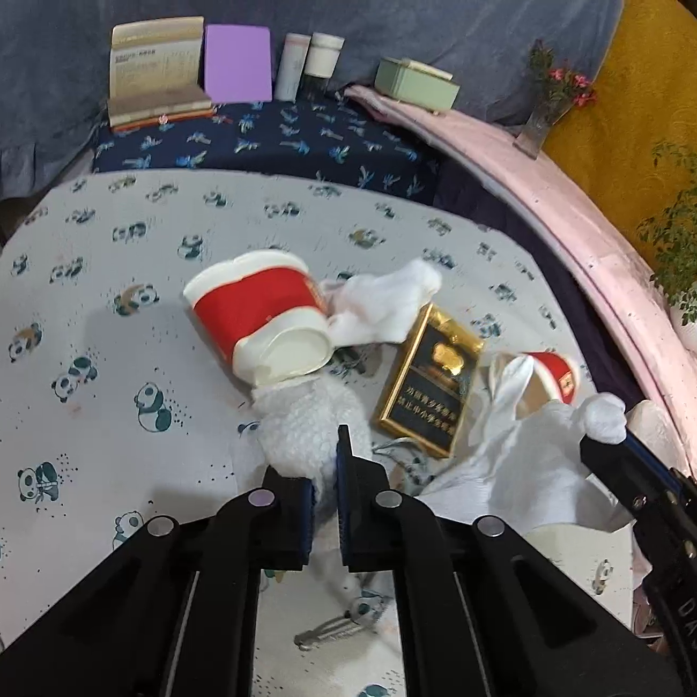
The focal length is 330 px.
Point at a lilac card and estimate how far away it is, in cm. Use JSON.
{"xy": [236, 73], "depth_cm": 54.4}
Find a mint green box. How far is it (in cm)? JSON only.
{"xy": [424, 86], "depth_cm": 60.0}
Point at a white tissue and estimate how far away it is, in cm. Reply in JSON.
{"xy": [370, 308], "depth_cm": 19.9}
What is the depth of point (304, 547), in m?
0.06
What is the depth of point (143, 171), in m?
0.32
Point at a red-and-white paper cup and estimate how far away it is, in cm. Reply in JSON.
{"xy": [260, 306], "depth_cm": 18.7}
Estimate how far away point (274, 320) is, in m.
0.18
